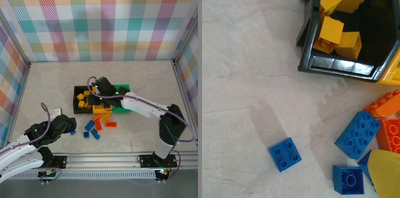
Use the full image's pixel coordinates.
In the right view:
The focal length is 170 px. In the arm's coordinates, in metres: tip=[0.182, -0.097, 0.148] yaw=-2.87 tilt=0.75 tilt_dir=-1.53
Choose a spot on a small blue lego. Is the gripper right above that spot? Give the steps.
Small blue lego: at (285, 153)
Where the gripper would land: (261, 150)
Gap right in the picture ~ 0.029 m
Gap up in the picture ~ -0.004 m
Picture right, in the arm's axes = (cos(yaw), sin(yaw)) = (cos(-2.87), sin(-2.87)) = (-0.963, -0.268)
Picture up, in the arm's axes = (-sin(yaw), cos(yaw)) = (0.268, -0.963)
Move = gap right * picture right + gap up * picture up = 0.029 * (-0.963, -0.268) + (-0.004) * (0.268, -0.963) = (-0.029, -0.004) m
New position = tip + move = (0.182, -0.097) + (-0.029, -0.004) = (0.153, -0.101) m
Distance to move = sqrt((-0.029)**2 + (-0.004)**2) = 0.029 m
Lined up (within 0.02 m)? 0.029 >= 0.02, so no
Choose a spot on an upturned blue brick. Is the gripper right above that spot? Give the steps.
Upturned blue brick: at (348, 179)
Where the gripper would land: (261, 150)
Gap right in the picture ~ 0.109 m
Gap up in the picture ~ -0.037 m
Picture right, in the arm's axes = (cos(yaw), sin(yaw)) = (cos(-2.87), sin(-2.87)) = (-0.963, -0.268)
Picture up, in the arm's axes = (-sin(yaw), cos(yaw)) = (0.268, -0.963)
Move = gap right * picture right + gap up * picture up = 0.109 * (-0.963, -0.268) + (-0.037) * (0.268, -0.963) = (-0.115, 0.006) m
New position = tip + move = (0.182, -0.097) + (-0.115, 0.006) = (0.067, -0.091) m
Distance to move = sqrt((-0.115)**2 + 0.006**2) = 0.115 m
Lined up (within 0.02 m)? 0.115 >= 0.02, so no
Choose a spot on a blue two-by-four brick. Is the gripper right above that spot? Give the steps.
Blue two-by-four brick: at (358, 134)
Where the gripper would land: (261, 150)
Gap right in the picture ~ 0.127 m
Gap up in the picture ~ 0.020 m
Picture right, in the arm's axes = (cos(yaw), sin(yaw)) = (cos(-2.87), sin(-2.87)) = (-0.963, -0.268)
Picture up, in the arm's axes = (-sin(yaw), cos(yaw)) = (0.268, -0.963)
Move = gap right * picture right + gap up * picture up = 0.127 * (-0.963, -0.268) + 0.020 * (0.268, -0.963) = (-0.117, -0.053) m
New position = tip + move = (0.182, -0.097) + (-0.117, -0.053) = (0.065, -0.150) m
Distance to move = sqrt((-0.117)**2 + (-0.053)**2) = 0.128 m
Lined up (within 0.02 m)? 0.128 >= 0.02, so no
